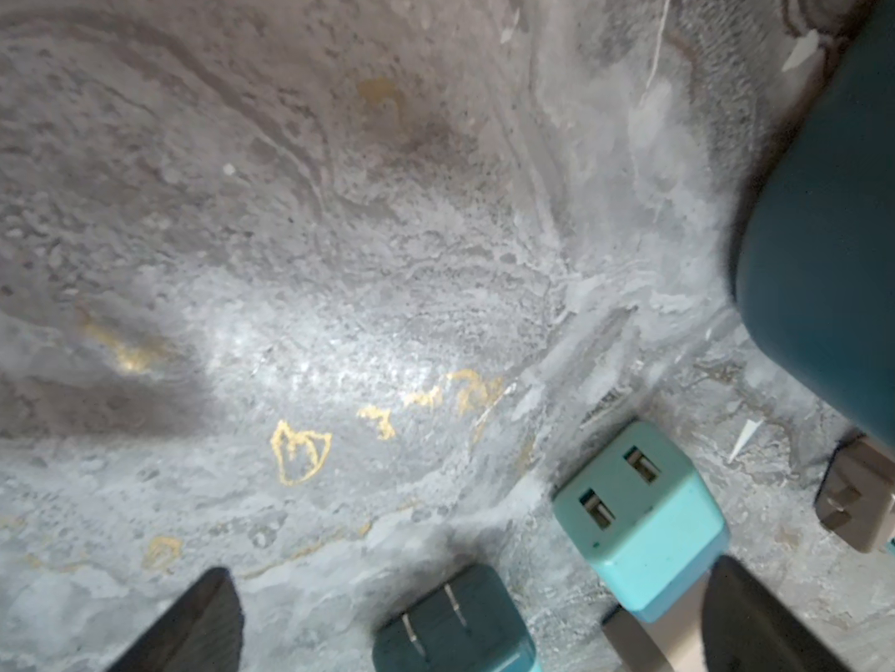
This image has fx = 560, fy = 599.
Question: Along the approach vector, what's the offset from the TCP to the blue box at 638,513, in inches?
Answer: 1.8 in.

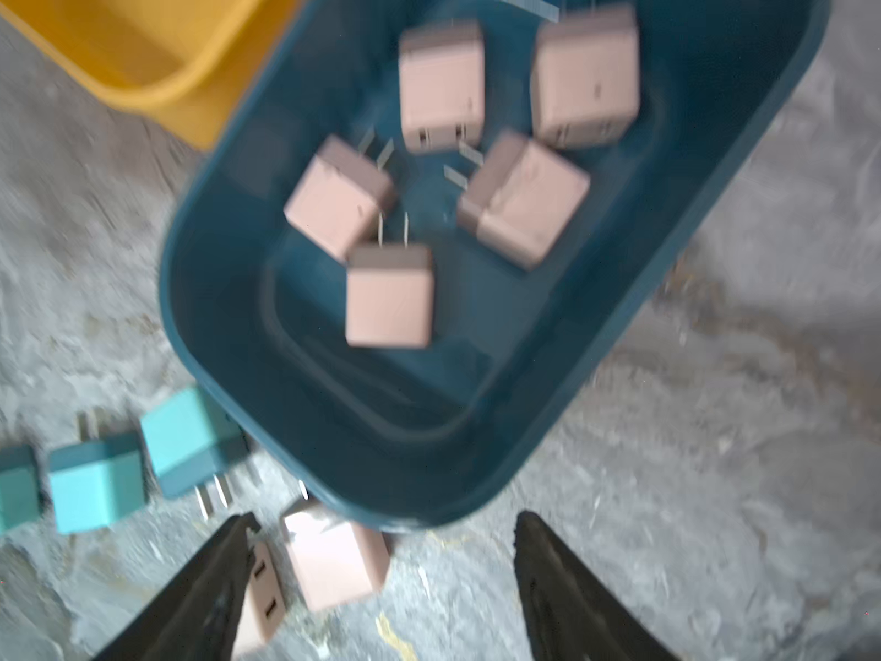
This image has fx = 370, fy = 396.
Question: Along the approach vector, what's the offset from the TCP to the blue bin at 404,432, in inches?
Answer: 3.6 in.

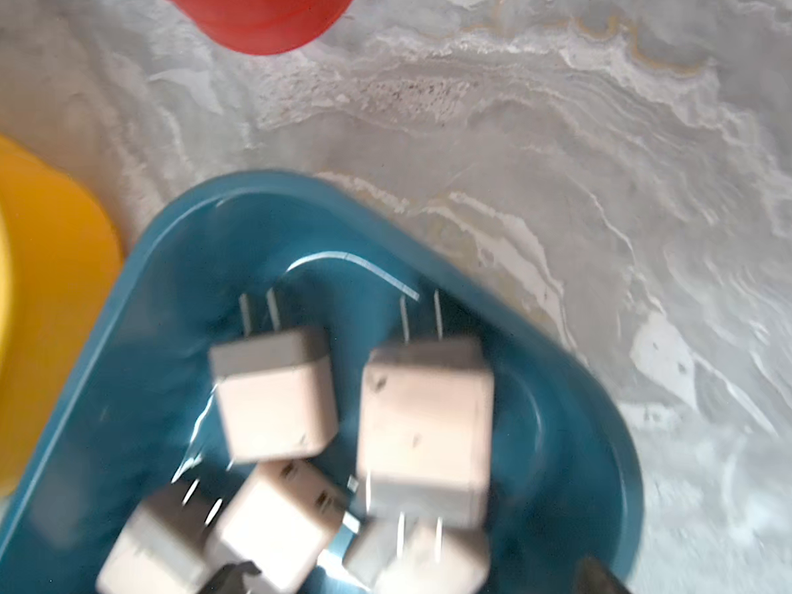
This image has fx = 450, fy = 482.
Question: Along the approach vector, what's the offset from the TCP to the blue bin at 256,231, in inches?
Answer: 3.6 in.

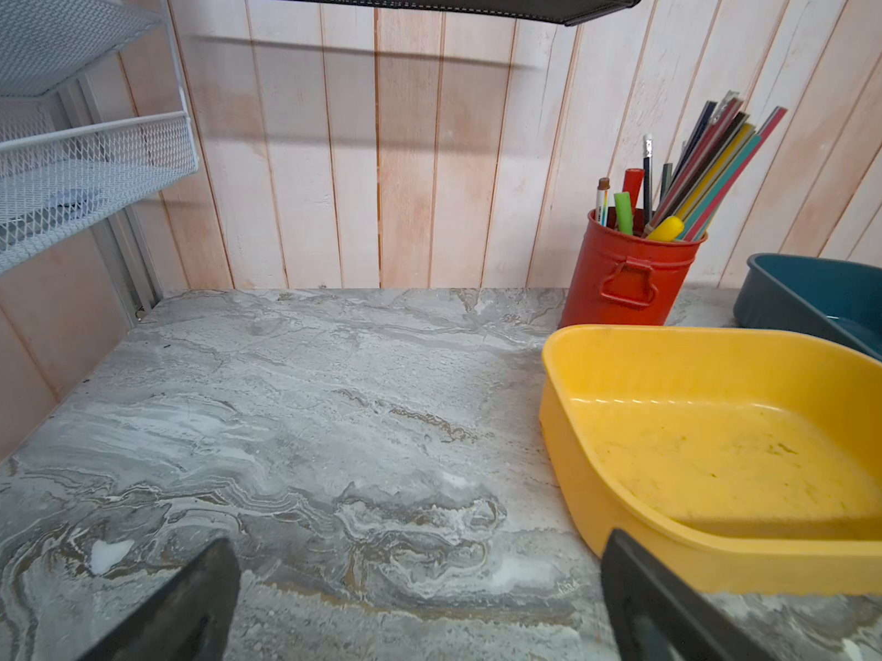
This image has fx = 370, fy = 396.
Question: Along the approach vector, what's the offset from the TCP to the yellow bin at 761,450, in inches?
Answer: 5.8 in.

